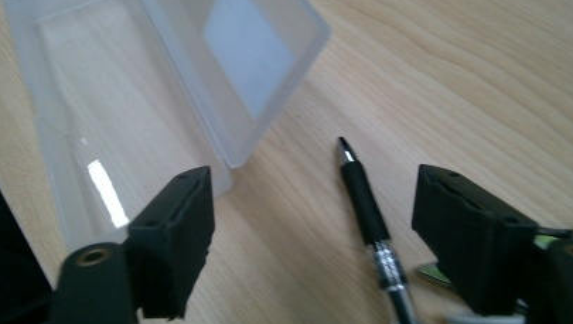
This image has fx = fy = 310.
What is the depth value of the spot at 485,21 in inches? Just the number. 7.6
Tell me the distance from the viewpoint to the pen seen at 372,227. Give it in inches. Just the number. 5.3
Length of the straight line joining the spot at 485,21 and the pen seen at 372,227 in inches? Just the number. 6.2
